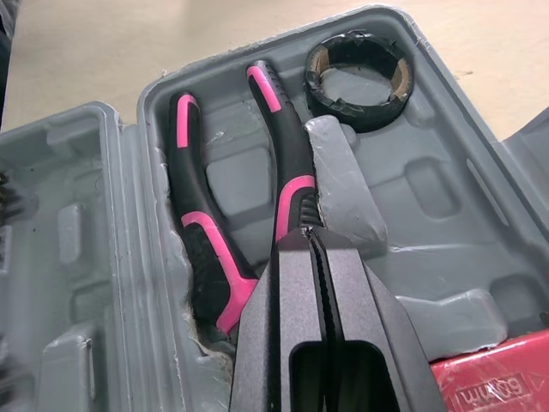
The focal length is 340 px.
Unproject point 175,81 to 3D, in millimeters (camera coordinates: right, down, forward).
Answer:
(-45, -55, 150)

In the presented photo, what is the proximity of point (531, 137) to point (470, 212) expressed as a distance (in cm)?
3.0

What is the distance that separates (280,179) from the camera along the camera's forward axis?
0.123m

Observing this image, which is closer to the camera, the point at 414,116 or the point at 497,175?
the point at 497,175

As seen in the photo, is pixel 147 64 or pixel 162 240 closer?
pixel 162 240

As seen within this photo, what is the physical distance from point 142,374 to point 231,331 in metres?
0.031

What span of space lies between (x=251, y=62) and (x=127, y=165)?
70 millimetres

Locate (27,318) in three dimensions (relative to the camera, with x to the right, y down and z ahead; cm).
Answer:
(-9.7, 4.4, 13.0)

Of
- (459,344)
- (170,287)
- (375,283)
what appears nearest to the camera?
(375,283)

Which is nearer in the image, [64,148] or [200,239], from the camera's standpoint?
[200,239]

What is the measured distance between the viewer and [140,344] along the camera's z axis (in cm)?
10.8

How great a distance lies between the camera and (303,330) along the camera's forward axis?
60 mm

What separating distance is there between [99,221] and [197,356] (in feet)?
0.238

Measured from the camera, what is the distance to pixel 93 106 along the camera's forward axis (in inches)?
5.75

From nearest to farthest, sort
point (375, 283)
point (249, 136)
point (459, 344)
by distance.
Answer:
point (375, 283) → point (459, 344) → point (249, 136)

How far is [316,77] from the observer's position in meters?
0.144

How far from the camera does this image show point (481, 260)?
11.0cm

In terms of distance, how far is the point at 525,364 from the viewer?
91 mm

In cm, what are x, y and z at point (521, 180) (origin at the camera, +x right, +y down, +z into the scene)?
(7.8, -0.8, 10.7)

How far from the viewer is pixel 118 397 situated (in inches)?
4.19

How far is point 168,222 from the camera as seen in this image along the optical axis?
0.124 m

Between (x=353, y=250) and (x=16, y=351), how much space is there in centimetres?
13.3

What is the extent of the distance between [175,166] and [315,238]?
7.1 centimetres
